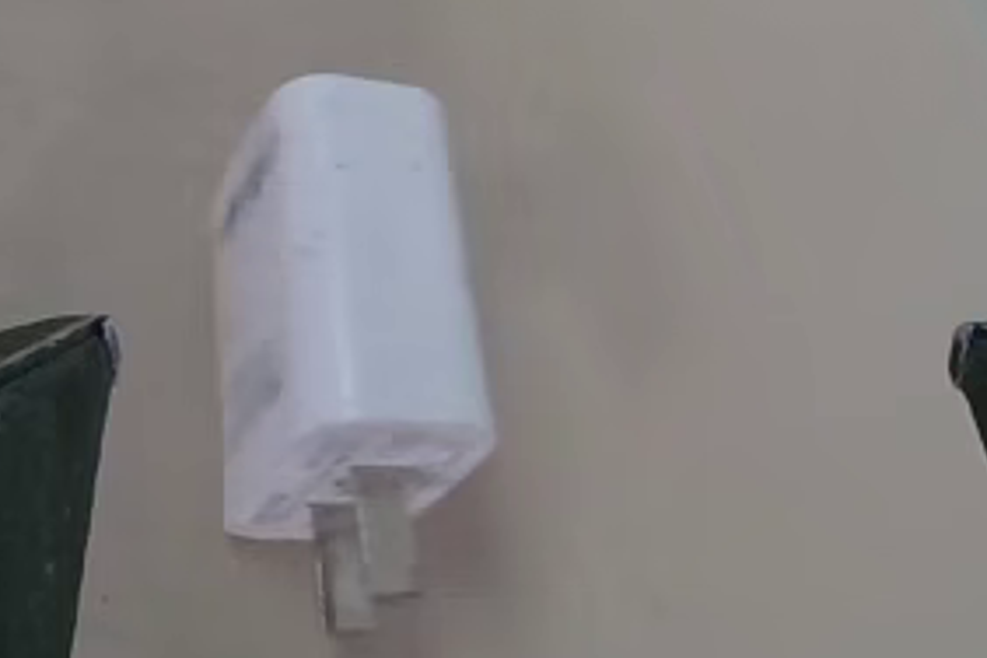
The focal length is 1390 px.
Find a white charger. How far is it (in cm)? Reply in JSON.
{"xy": [358, 418], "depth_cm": 14.4}
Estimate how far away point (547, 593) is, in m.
0.180
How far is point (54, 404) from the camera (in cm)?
9.0
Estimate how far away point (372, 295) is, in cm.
15.2
